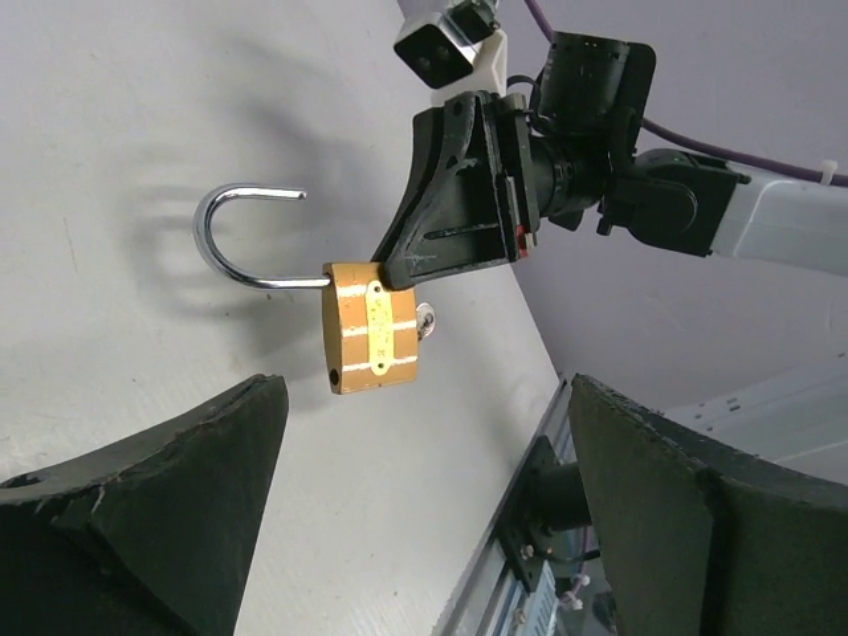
how much further does the gripper need to advance to be level with the brass padlock at column 375, row 325
Roughly is fine. Tell me briefly.
Close to 89 millimeters.
Please say if the brass padlock at column 375, row 325 is on the left or right of the tool. Tell me briefly.
Looks like left.
